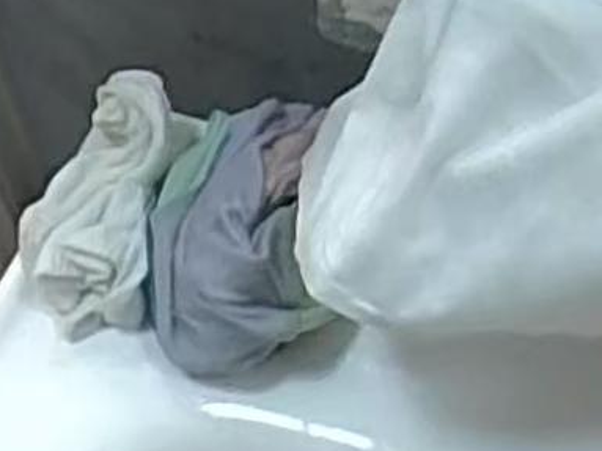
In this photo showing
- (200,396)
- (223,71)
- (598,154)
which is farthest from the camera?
(223,71)

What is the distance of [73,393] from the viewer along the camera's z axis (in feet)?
1.519

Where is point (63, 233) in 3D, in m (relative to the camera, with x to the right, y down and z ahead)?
(-0.093, 0.003, 0.455)

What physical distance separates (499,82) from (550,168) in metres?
0.028

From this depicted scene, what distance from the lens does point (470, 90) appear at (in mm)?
333

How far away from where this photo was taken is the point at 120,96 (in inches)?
19.00

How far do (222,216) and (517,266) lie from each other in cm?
12.7

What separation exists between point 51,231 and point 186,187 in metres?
0.056

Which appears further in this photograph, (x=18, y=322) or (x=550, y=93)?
(x=18, y=322)

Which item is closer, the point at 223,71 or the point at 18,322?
the point at 18,322

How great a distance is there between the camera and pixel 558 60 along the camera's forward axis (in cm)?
33.2

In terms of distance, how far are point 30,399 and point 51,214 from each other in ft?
0.244

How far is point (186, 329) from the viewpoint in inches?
17.45

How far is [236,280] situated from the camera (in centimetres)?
41.6

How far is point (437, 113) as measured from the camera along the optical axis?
334mm

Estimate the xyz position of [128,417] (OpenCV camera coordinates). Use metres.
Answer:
(-0.069, 0.076, 0.459)

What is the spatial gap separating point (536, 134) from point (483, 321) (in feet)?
0.188

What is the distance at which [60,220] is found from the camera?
45.7cm

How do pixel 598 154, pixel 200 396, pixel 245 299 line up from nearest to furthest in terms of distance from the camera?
pixel 598 154
pixel 245 299
pixel 200 396

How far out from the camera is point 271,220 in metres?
0.427

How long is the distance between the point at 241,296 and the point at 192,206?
4.4cm

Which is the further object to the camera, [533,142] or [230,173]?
[230,173]

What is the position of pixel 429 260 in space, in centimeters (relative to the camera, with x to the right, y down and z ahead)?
(3.7, 1.0, 33.6)
